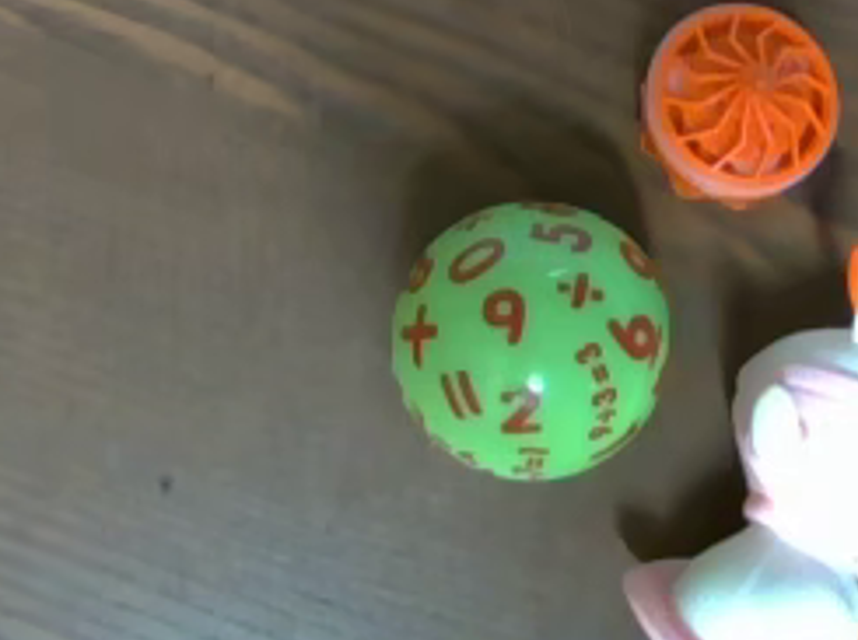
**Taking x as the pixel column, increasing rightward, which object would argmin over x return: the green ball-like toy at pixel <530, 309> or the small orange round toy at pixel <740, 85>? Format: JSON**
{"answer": "the green ball-like toy"}

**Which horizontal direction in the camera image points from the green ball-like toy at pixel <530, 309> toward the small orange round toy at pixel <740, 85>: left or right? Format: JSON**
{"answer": "right"}

